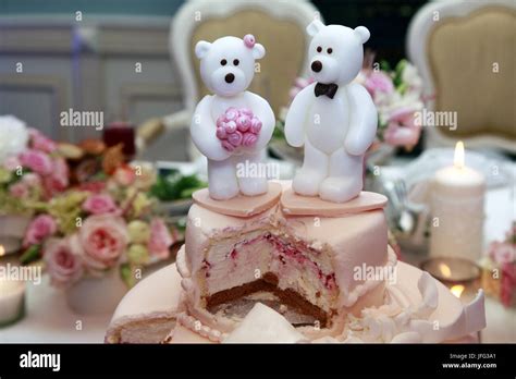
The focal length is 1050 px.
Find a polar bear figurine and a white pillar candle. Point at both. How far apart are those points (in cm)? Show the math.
Polar bear figurine: at (333, 115), depth ~ 87.3 cm
White pillar candle: at (457, 210), depth ~ 115.7 cm
Offset in the image plane ~ 17.8 cm
Depth offset = 115.7 - 87.3 = 28.4 cm
Total distance = sqrt(offset in the image plane**2 + depth offset**2) = sqrt(17.8**2 + 28.4**2) = 33.5 cm
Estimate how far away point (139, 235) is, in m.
1.072
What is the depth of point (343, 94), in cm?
87.3
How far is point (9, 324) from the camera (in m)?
0.961
